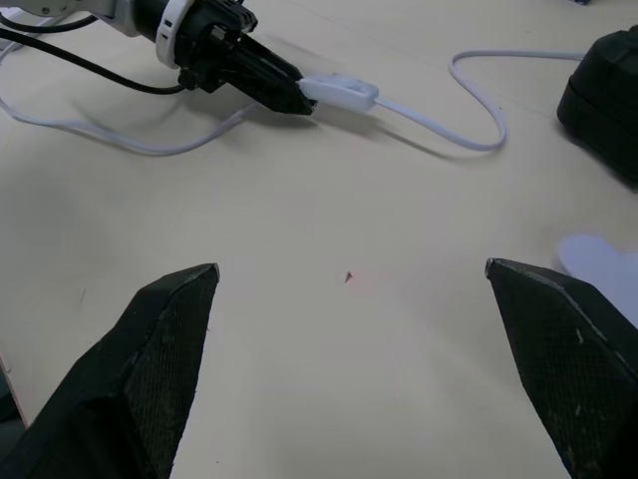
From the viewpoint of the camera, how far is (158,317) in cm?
6.7

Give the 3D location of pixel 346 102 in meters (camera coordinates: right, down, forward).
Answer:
(0.023, -0.099, 0.284)

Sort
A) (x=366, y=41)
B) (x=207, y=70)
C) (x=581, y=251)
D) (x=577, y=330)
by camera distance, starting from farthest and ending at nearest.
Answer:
1. (x=366, y=41)
2. (x=207, y=70)
3. (x=581, y=251)
4. (x=577, y=330)

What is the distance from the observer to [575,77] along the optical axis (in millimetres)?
267

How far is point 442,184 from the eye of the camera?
26.7cm

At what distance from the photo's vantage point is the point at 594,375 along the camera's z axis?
63 millimetres

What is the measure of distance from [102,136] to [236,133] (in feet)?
0.349

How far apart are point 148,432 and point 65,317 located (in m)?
0.190

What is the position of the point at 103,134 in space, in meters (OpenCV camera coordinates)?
(-0.166, -0.083, 0.307)

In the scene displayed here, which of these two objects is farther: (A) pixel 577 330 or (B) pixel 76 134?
(B) pixel 76 134

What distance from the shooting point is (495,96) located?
0.323 m

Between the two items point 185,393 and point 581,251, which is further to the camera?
point 581,251

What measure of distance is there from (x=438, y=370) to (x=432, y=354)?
0.010m

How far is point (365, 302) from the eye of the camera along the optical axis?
0.211 metres

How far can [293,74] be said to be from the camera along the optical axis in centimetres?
29.1

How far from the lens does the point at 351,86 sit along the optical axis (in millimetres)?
283

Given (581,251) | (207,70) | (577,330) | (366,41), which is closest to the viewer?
(577,330)

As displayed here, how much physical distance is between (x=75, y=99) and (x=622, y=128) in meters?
0.416

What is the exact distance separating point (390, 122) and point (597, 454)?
10.82 inches

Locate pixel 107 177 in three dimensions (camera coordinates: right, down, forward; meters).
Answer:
(-0.148, -0.044, 0.280)

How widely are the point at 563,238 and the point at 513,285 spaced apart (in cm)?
18.3

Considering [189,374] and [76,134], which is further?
[76,134]

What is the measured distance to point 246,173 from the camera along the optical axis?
0.278m
